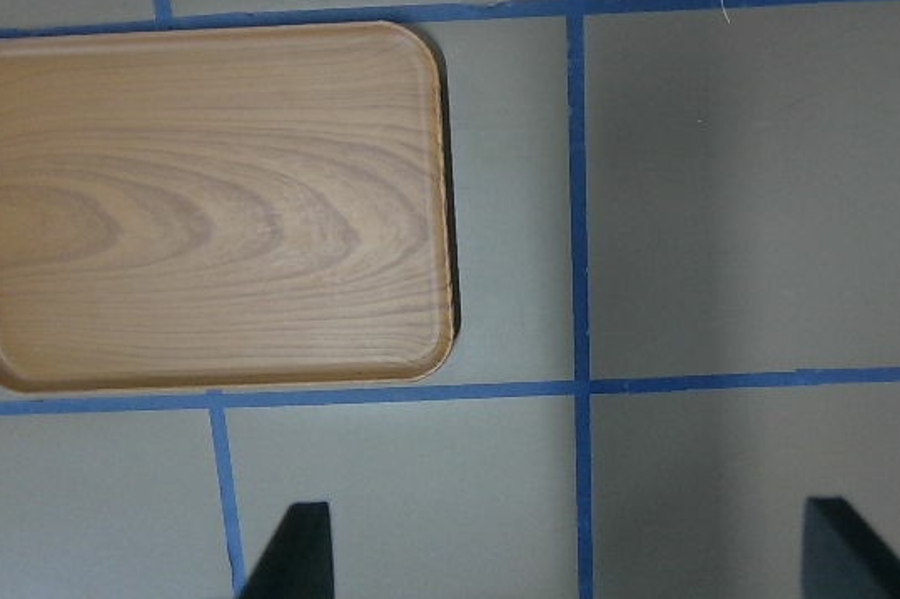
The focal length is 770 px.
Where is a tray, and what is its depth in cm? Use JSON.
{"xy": [206, 206], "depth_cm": 47.8}
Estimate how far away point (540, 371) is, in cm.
50.2
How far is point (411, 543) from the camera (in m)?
0.531
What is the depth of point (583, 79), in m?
0.460
